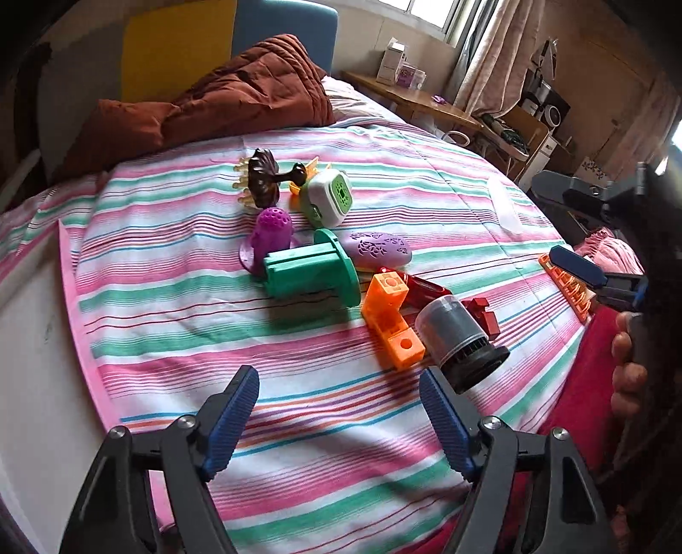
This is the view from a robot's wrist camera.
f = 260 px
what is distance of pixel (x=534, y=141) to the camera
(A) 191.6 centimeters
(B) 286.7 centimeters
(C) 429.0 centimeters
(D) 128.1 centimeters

D

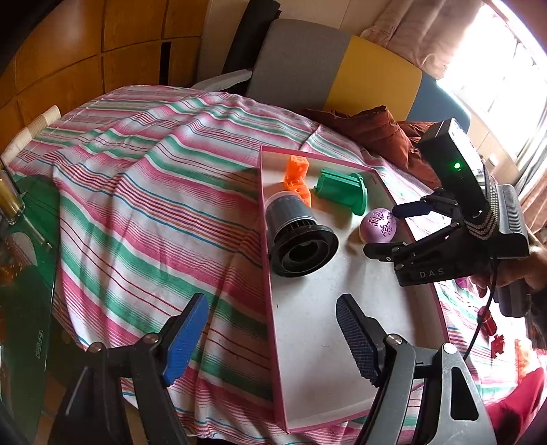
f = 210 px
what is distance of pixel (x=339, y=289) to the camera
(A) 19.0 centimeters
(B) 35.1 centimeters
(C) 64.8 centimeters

A

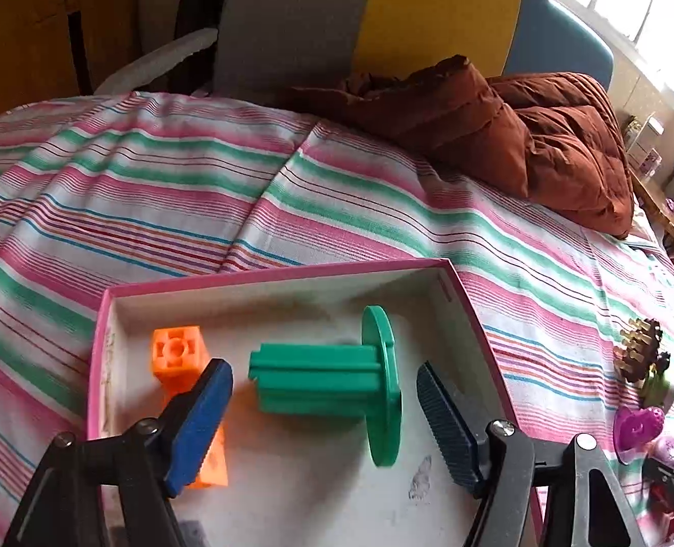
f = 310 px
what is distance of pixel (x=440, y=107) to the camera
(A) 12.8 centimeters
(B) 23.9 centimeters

B

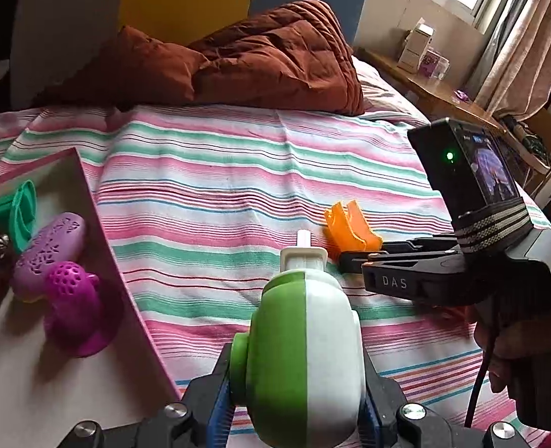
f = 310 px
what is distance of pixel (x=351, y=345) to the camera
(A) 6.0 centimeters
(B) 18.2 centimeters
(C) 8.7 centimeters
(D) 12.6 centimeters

C

